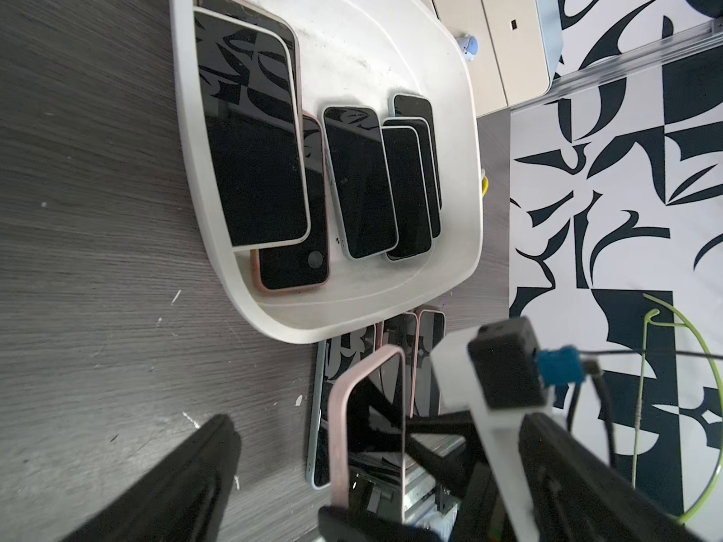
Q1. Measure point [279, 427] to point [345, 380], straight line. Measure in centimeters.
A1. 13.1

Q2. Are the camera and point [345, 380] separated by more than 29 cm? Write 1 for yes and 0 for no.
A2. 0

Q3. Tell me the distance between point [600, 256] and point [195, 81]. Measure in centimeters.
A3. 79.7

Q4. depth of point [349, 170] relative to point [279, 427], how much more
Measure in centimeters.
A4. 4.0

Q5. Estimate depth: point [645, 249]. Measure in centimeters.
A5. 60.1

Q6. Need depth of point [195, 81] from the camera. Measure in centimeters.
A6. 14.7

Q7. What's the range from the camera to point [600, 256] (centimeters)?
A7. 65.3

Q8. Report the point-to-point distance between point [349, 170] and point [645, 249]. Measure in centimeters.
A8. 66.9

